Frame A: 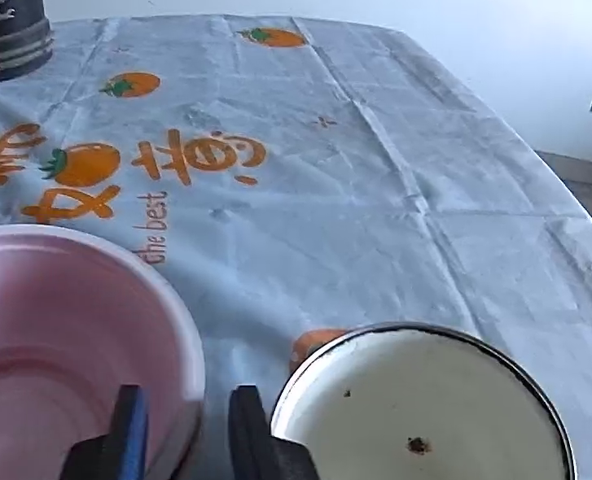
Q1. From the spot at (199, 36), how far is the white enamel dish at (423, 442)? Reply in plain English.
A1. The Euclidean distance from the spot at (199, 36) to the white enamel dish at (423, 442) measures 20.6 inches.

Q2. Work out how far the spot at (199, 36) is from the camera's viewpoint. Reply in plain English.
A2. The distance between the lens and the spot at (199, 36) is 22.2 inches.

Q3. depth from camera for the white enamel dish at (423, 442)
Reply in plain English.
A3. The distance between the lens and the white enamel dish at (423, 442) is 7.5 inches.

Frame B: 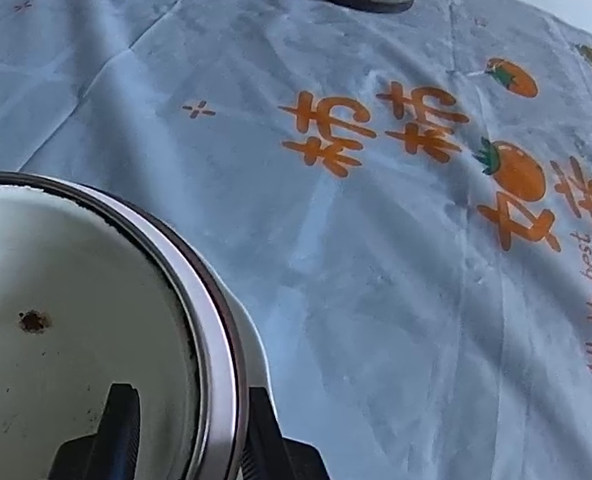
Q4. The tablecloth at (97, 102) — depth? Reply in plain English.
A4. Measured from the camera, the tablecloth at (97, 102) is 11.4 inches away.

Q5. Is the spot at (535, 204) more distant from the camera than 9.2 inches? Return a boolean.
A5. true

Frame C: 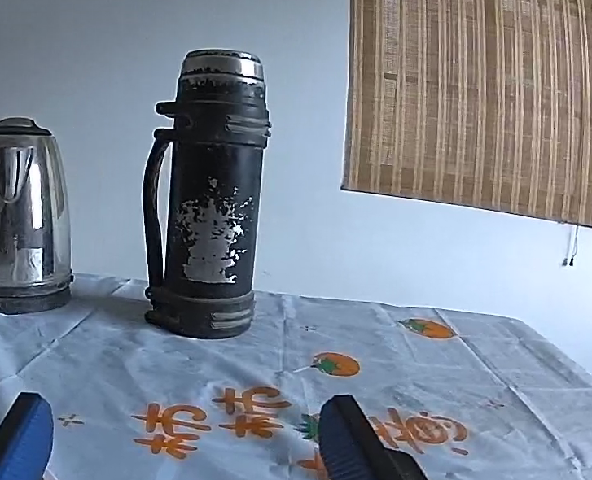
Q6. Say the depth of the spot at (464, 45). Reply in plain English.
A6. Along the camera's viewing axis, the spot at (464, 45) is 71.3 inches out.

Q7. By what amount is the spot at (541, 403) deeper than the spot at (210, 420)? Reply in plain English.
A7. With the spot at (210, 420) set to zero depth, the spot at (541, 403) sits at 3.9 inches.

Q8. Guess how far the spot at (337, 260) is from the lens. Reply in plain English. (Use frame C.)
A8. The spot at (337, 260) lies at roughly 74.2 inches from the camera.

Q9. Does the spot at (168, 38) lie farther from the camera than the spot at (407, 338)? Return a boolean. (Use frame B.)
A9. true

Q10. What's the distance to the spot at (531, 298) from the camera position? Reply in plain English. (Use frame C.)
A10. The picture puts the spot at (531, 298) at a depth of 74.9 inches.

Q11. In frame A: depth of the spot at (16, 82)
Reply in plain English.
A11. Measured from the camera, the spot at (16, 82) is 16.8 inches away.

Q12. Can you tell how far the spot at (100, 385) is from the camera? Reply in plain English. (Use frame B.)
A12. Seen from the camera, the spot at (100, 385) lies at a depth of 5.1 inches.

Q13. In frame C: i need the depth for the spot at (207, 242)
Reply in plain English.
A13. From the lens, the spot at (207, 242) is about 21.6 inches away.

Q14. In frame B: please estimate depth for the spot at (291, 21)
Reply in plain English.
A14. The camera sees the spot at (291, 21) at a depth of 15.6 inches.

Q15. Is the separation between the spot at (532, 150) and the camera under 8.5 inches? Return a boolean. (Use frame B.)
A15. false

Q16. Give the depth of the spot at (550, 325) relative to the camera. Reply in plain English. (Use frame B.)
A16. The distance between the camera and the spot at (550, 325) comes out to 9.4 inches.

